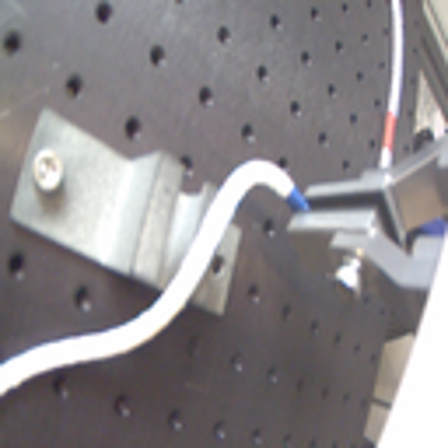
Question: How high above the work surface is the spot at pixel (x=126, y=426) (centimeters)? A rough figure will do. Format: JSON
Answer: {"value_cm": 0}

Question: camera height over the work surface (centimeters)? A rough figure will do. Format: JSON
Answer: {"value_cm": 12}

